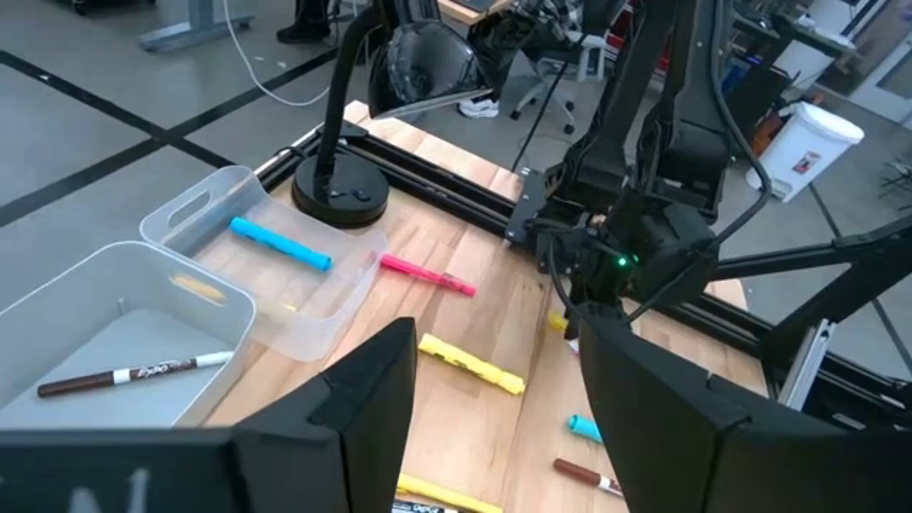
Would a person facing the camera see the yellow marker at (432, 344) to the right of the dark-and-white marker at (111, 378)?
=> no
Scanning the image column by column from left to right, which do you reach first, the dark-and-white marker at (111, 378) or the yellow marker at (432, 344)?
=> the dark-and-white marker
